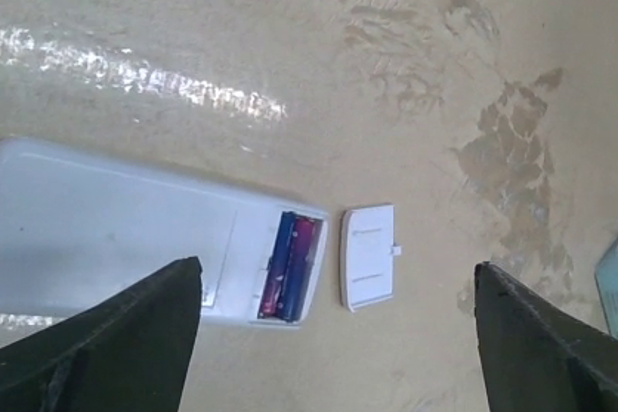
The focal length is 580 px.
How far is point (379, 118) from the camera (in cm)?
28.4
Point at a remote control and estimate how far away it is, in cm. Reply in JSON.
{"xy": [108, 245], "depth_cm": 19.1}
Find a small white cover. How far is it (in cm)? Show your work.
Pixel: (368, 254)
Endpoints: (370, 206), (370, 304)
Apparent size = 304 - 206 = 98 px
Physical size ≈ 5.0 cm
Distance from the camera = focal length * physical size / apparent size = 580 * 5.0 / 98 = 29.6 cm
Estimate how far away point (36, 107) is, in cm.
18.8
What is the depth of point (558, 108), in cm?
38.6
